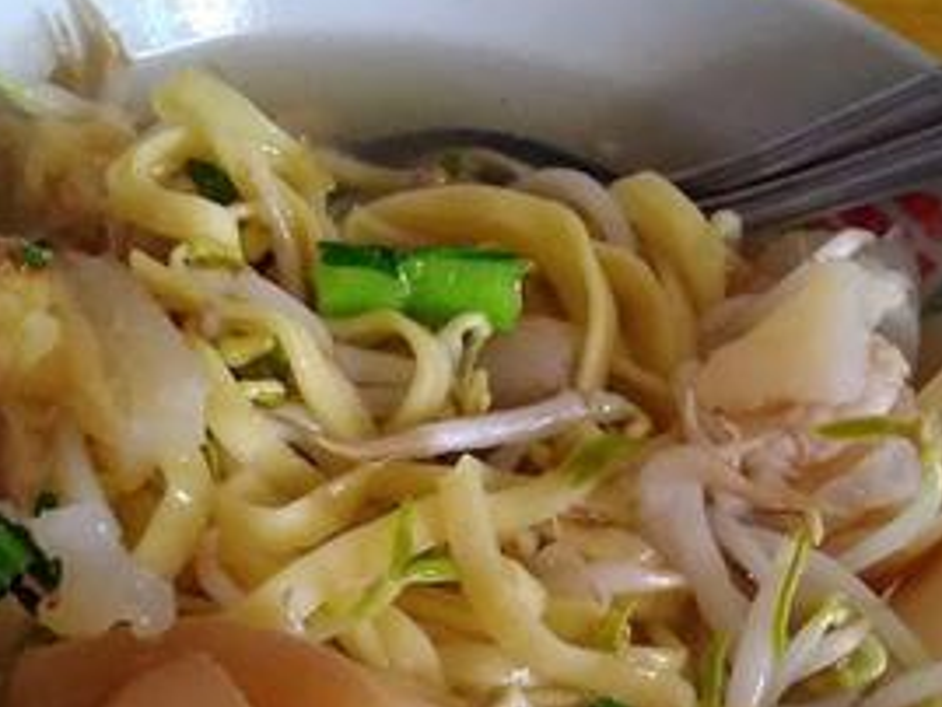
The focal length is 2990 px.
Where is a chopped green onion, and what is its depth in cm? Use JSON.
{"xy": [421, 285], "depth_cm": 40.3}
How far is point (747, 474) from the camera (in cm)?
40.1
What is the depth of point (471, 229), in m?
0.422
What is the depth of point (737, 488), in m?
0.398
